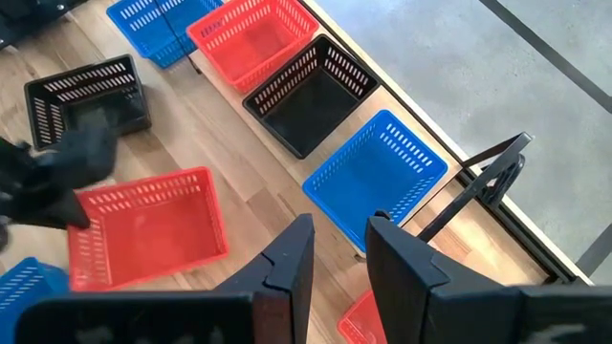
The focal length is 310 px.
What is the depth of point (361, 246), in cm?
36.3
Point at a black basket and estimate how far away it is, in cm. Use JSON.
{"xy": [313, 92], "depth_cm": 47.1}
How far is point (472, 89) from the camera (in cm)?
143.9
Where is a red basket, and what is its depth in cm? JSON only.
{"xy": [154, 235], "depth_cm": 44.5}
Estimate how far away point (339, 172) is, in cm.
44.4
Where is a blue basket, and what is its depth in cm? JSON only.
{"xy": [383, 171], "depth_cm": 44.7}
